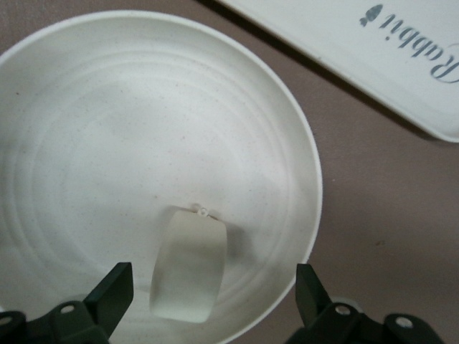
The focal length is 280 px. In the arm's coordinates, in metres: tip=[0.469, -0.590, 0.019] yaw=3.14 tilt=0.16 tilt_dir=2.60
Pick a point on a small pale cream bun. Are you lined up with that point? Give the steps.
Small pale cream bun: pixel (188, 269)
Going straight down, the gripper lands at: (214, 280)
Gap right in the picture ≈ -0.014 m
Gap up in the picture ≈ 0.017 m
Picture right, in the arm's axes = (cos(yaw), sin(yaw)) = (cos(3.14), sin(3.14)) = (-1.000, 0.002)
Picture up, in the arm's axes = (-sin(yaw), cos(yaw)) = (-0.002, -1.000)
Move = gap right × picture right + gap up × picture up = -0.014 × (-1.000, 0.002) + 0.017 × (-0.002, -1.000) = (0.014, -0.017) m
Target = tip + move = (0.469, -0.590) + (0.014, -0.017) = (0.483, -0.607) m
Length of the move = √(0.014² + (-0.017)²) = 0.022 m
Lined up (within 0.02 m)? 0.022 ≥ 0.02, so no
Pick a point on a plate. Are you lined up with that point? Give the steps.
Plate: pixel (86, 107)
Going straight down, the gripper lands at: (214, 280)
Gap right in the picture ≈ -0.069 m
Gap up in the picture ≈ 0.102 m
Picture right, in the arm's axes = (cos(yaw), sin(yaw)) = (cos(3.14), sin(3.14)) = (-1.000, 0.002)
Picture up, in the arm's axes = (-sin(yaw), cos(yaw)) = (-0.002, -1.000)
Move = gap right × picture right + gap up × picture up = -0.069 × (-1.000, 0.002) + 0.102 × (-0.002, -1.000) = (0.069, -0.102) m
Target = tip + move = (0.469, -0.590) + (0.069, -0.102) = (0.538, -0.692) m
Length of the move = √(0.069² + (-0.102)²) = 0.123 m
Lined up (within 0.02 m)? 0.123 ≥ 0.02, so no
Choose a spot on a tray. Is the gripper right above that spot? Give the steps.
Tray: pixel (401, 57)
Going straight down, the gripper lands at: (214, 280)
Gap right in the picture ≈ 0.125 m
Gap up in the picture ≈ 0.131 m
Picture right, in the arm's axes = (cos(yaw), sin(yaw)) = (cos(3.14), sin(3.14)) = (-1.000, 0.002)
Picture up, in the arm's axes = (-sin(yaw), cos(yaw)) = (-0.002, -1.000)
Move = gap right × picture right + gap up × picture up = 0.125 × (-1.000, 0.002) + 0.131 × (-0.002, -1.000) = (-0.125, -0.131) m
Target = tip + move = (0.469, -0.590) + (-0.125, -0.131) = (0.344, -0.721) m
Length of the move = √((-0.125)² + (-0.131)²) = 0.181 m
Lined up (within 0.02 m)? 0.181 ≥ 0.02, so no
